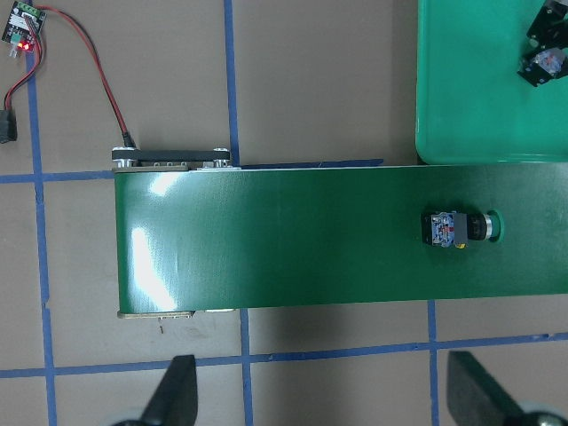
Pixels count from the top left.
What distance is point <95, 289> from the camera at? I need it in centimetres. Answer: 50.9 cm.
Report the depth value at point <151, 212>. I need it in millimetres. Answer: 436 mm.
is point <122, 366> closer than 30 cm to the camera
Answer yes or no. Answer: No.
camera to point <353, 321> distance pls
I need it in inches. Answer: 20.7 in.
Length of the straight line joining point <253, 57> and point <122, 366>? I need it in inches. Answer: 16.5 in.
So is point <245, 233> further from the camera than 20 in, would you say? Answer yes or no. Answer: No.
